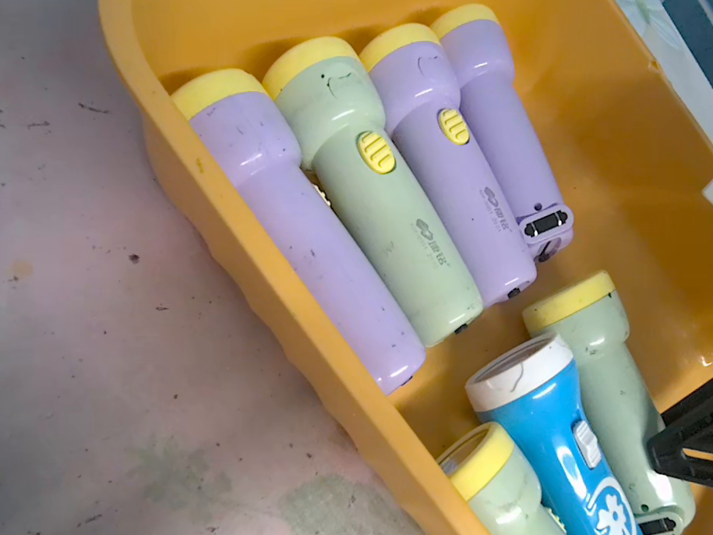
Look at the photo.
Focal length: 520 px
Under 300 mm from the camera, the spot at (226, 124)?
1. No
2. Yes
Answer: 2
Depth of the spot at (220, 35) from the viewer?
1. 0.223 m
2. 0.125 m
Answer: 1
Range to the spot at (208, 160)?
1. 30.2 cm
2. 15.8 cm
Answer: 2
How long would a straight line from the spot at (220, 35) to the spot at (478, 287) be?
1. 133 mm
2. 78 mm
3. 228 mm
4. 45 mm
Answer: 1
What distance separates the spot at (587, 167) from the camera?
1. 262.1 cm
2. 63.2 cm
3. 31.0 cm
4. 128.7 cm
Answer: 3
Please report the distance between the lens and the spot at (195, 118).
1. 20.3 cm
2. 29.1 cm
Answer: 1
